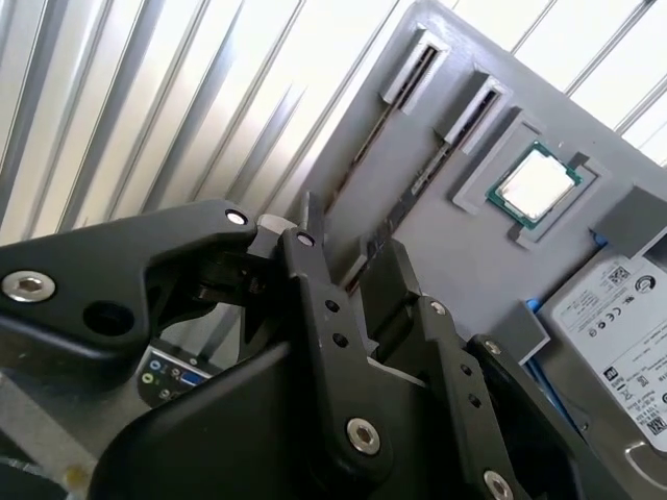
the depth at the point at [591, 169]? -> About 21.8 cm.
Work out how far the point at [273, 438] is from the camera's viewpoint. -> About 6.3 cm.
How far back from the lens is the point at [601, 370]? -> About 21.0 cm.
